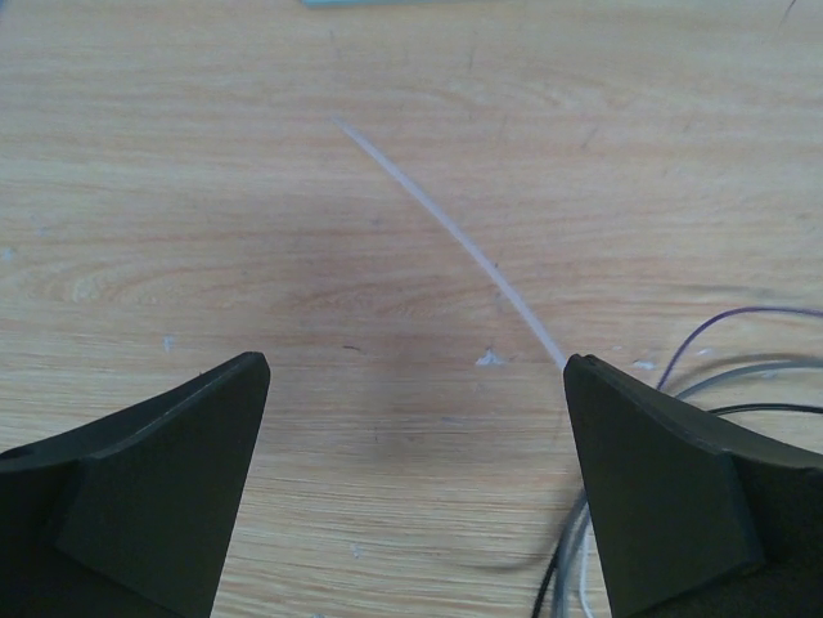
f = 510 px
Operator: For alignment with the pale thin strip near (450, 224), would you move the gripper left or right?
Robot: Right.
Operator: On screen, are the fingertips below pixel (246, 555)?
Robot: No.
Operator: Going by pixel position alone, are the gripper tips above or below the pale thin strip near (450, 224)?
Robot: Below.
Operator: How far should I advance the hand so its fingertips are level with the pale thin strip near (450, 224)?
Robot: About 104 mm.
